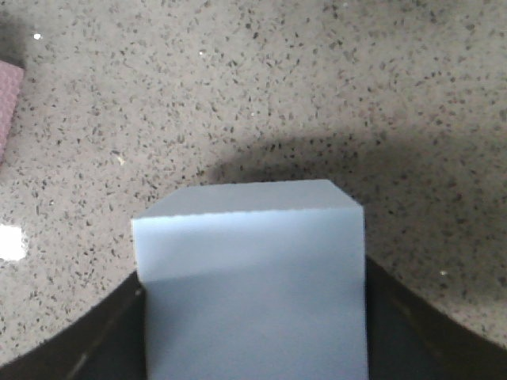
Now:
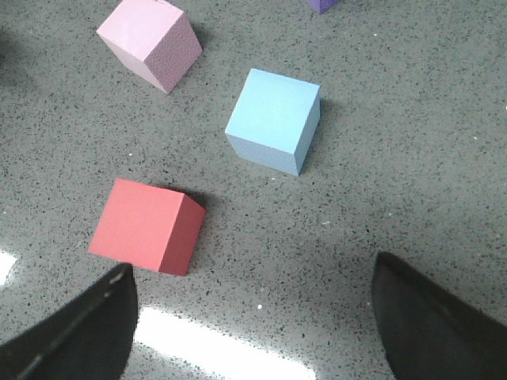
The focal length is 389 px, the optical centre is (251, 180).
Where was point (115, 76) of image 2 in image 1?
out of view
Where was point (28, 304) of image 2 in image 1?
out of view
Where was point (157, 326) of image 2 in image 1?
out of view
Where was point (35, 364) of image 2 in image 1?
on the gripper
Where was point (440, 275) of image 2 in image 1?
out of view
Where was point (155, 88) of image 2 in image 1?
out of view
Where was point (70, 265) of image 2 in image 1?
out of view
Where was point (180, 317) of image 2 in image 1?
out of view
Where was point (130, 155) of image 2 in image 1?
out of view
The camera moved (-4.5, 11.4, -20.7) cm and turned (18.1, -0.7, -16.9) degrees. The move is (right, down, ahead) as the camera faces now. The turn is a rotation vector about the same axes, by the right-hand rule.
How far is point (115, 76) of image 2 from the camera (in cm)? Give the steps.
In image 1: out of view, so can't triangulate
Estimated depth ≈ 41.7 cm
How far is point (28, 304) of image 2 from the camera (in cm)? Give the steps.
In image 1: out of view, so can't triangulate
Estimated depth ≈ 35.9 cm
